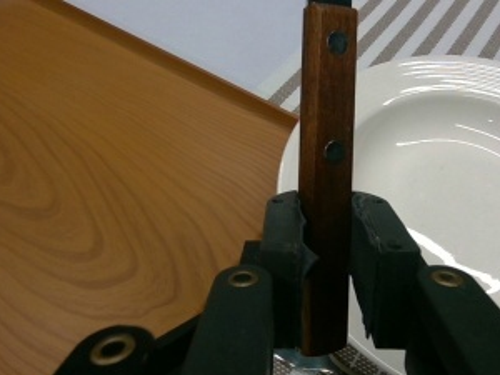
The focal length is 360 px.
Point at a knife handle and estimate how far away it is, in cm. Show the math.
Pixel: (330, 20)
Edge pixels: (299, 177), (351, 179)
Size in pixels = sqrt((351 - 299)^2 + (179 - 177)^2) = 52 px
Real size: about 1.3 cm
Depth = focal length * real size / size in pixels = 360 * 1.3 / 52 = 9.0 cm
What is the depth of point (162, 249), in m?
0.212
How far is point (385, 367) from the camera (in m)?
0.147
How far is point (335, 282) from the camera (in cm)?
9.5
